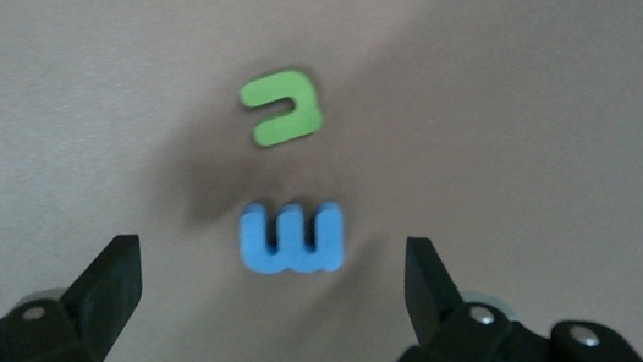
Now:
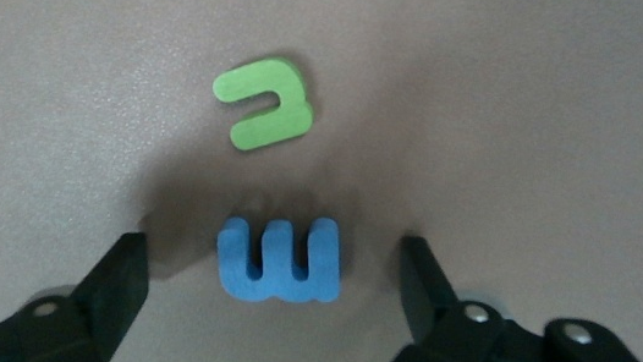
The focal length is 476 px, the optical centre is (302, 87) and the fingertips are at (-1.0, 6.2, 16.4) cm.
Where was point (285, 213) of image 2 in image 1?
[297, 197]
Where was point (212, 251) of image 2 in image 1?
[233, 231]
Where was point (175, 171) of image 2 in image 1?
[203, 165]
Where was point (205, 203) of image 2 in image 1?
[228, 190]
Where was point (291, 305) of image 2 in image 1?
[302, 274]
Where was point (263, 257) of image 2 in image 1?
[278, 236]
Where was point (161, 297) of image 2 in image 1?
[187, 273]
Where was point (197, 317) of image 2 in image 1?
[218, 289]
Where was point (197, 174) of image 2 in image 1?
[221, 166]
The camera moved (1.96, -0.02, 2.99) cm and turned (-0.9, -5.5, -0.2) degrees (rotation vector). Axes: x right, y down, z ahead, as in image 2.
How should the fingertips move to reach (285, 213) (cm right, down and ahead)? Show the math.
In image 1: (297, 197)
Lens distortion: small
Corrected for the turn = (297, 197) rotated by (0.9, 5.5, 0.2) degrees = (342, 190)
Shift in x = 342 - 285 = 57 px
Pixels from centre = 342 - 302 = 40 px
Depth = (focal length * move right - pixels from centre * move ahead) / shift = (476 * 1.96 - 40 * 2.99) / 57 = (932.96 - 119.6) / 57 = 813.36 / 57 = 14.3 cm
Right of the camera = (x - centre x) * depth / focal length = (285 - 302) * 14.3 / 476 = -0.5 cm
Down from the camera = (y - centre y) * depth / focal length = (213 - 87) * 14.3 / 476 = 3.8 cm
From the fingertips = (right, down, depth) - fingertips = (-0.5, 3.8, 14.3) - (-1.0, 6.2, 16.4) = (0.5, -2.4, -2.1) cm
Would the fingertips close on that exact spot? no
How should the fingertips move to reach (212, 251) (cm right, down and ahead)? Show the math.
In image 1: (233, 231)
Lens distortion: small
Corrected for the turn = (233, 231) rotated by (0.9, 5.5, 0.2) degrees = (279, 221)
Shift in x = 279 - 212 = 67 px
Pixels from centre = 279 - 302 = -23 px
Depth = (focal length * move right - pixels from centre * move ahead) / shift = (476 * 1.96 - (-23) * 2.99) / 67 = (932.96 - (-68.77)) / 67 = 1001.73 / 67 = 15.0 cm
Right of the camera = (x - centre x) * depth / focal length = (212 - 302) * 15.0 / 476 = -2.8 cm
Down from the camera = (y - centre y) * depth / focal length = (251 - 87) * 15.0 / 476 = 5.2 cm
From the fingertips = (right, down, depth) - fingertips = (-2.8, 5.2, 15.0) - (-1.0, 6.2, 16.4) = (-1.8, -1.0, -1.4) cm
Would the fingertips close on that exact spot? maybe
